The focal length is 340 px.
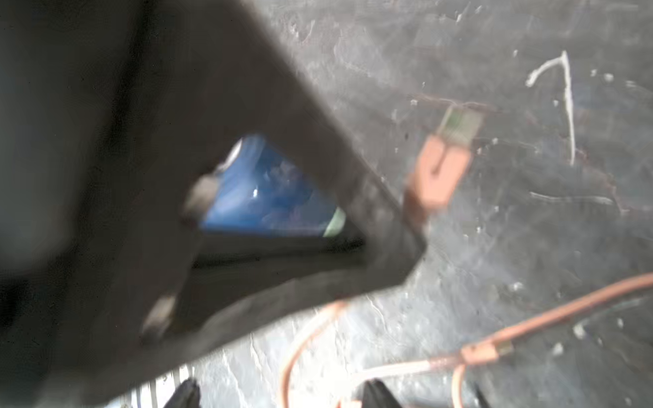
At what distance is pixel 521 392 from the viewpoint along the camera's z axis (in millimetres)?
171

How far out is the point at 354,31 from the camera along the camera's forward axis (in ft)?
1.014

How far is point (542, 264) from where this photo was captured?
185 mm

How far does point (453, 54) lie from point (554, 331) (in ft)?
0.575

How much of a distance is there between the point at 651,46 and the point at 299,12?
0.926 feet

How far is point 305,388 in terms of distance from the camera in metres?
0.217

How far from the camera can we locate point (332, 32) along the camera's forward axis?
322 mm

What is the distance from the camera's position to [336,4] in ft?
1.098

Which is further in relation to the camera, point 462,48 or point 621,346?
point 462,48

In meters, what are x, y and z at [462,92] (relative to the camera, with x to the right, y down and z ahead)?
(0.089, -0.070, 0.238)

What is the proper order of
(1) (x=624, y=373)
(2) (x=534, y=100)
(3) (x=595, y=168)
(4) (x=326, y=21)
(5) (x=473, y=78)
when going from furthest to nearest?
(4) (x=326, y=21) → (5) (x=473, y=78) → (2) (x=534, y=100) → (3) (x=595, y=168) → (1) (x=624, y=373)

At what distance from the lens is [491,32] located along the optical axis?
0.244 m

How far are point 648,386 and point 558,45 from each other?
0.171 m

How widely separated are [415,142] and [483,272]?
90 mm

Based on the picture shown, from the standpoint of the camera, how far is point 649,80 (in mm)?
193

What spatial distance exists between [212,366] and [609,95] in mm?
301

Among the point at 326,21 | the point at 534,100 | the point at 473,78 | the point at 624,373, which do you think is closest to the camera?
the point at 624,373

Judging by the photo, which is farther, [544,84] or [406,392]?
[544,84]

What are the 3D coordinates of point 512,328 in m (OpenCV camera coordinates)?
(0.091, 0.058, 0.181)

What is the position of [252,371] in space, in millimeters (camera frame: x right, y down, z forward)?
(-55, 113, 238)

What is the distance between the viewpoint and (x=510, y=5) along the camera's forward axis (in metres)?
0.244

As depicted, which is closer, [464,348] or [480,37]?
[464,348]

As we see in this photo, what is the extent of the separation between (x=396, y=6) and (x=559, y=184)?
7.42 inches
